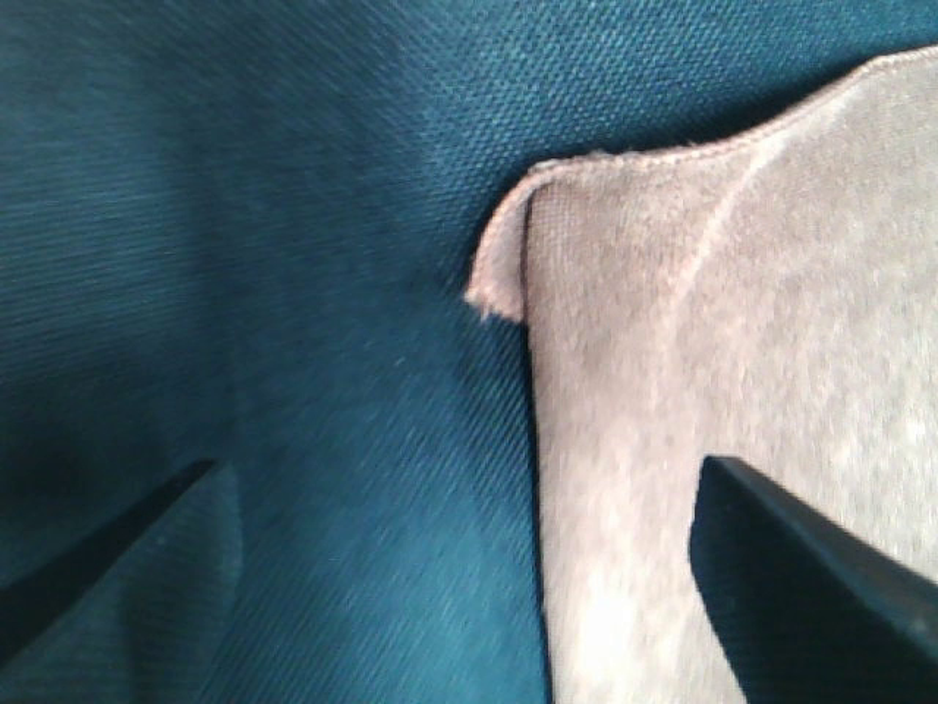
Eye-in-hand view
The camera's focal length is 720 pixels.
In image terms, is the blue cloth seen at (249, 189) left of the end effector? Yes.
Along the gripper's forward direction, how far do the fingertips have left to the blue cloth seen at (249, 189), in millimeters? About 33 millimeters.
